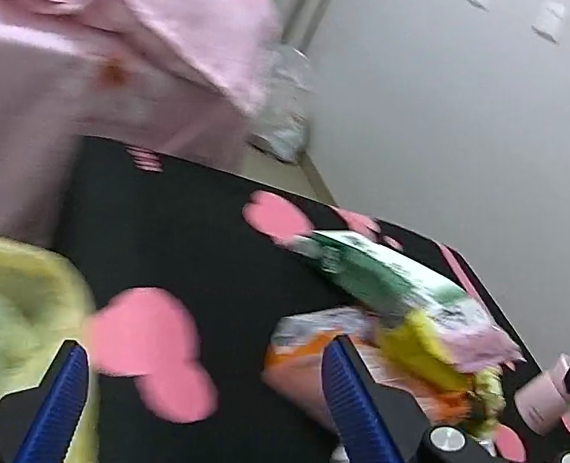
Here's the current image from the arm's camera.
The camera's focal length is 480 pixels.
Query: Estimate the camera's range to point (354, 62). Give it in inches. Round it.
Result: roughly 71 in
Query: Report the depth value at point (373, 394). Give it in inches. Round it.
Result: roughly 4 in
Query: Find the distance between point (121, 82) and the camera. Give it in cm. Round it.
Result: roughly 41 cm
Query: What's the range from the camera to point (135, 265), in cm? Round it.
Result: roughly 28 cm
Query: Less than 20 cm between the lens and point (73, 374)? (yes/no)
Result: yes
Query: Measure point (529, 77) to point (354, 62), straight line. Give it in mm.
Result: roughly 905 mm
